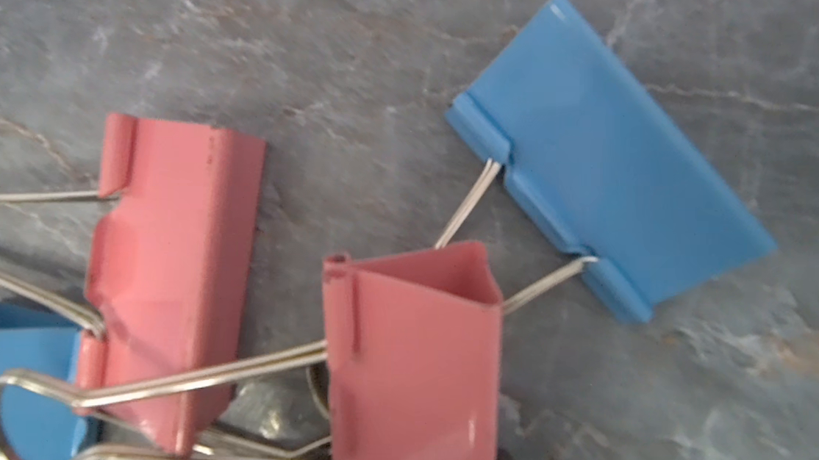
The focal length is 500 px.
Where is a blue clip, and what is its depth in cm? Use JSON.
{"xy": [609, 177], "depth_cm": 8.3}
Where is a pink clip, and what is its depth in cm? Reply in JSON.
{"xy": [173, 242], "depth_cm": 8.5}
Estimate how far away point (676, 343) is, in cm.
9.7
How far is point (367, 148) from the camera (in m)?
0.099
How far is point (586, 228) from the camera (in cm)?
8.7
